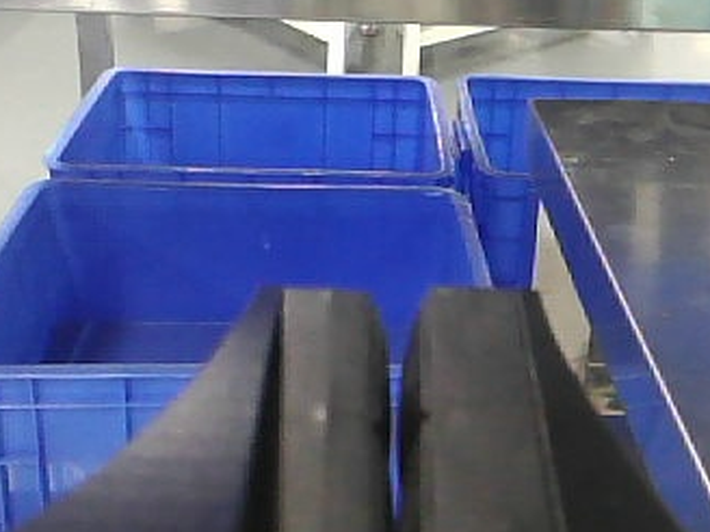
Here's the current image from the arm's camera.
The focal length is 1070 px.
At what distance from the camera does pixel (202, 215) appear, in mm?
Approx. 1062 mm
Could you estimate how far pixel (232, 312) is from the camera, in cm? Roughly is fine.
Approx. 111 cm
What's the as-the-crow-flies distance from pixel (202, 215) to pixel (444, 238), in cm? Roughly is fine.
Approx. 25 cm
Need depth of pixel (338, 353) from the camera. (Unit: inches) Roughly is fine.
Approx. 4 in
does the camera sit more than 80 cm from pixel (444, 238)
Yes
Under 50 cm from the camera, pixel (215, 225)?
No
